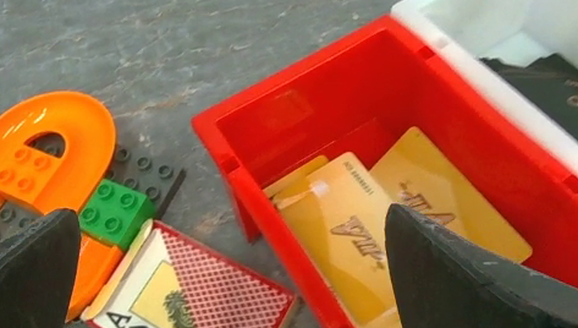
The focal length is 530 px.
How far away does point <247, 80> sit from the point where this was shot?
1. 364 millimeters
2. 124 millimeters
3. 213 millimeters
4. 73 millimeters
1.
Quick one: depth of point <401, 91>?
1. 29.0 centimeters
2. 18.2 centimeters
1.
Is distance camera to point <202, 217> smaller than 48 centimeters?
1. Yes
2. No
1.
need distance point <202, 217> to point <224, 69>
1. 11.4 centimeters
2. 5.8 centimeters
1.
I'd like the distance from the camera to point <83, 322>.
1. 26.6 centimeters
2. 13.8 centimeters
1.
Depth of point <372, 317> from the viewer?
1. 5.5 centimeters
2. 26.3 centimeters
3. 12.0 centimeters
2.
